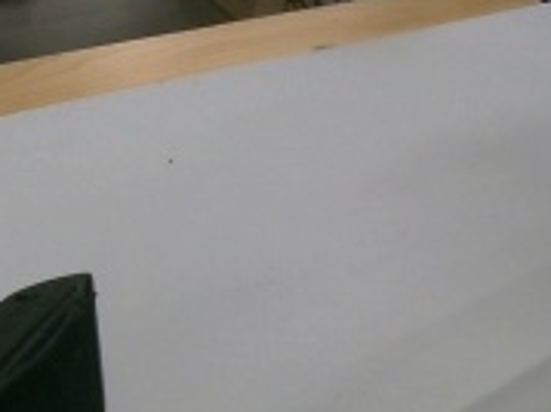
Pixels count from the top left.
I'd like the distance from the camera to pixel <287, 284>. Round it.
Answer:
Somewhere near 0.29 m.
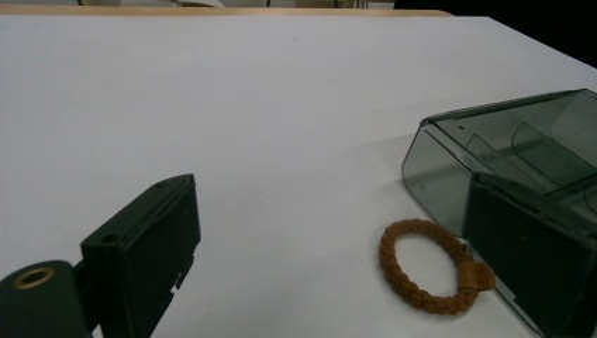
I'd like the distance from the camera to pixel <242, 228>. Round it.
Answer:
Somewhere near 0.17 m.
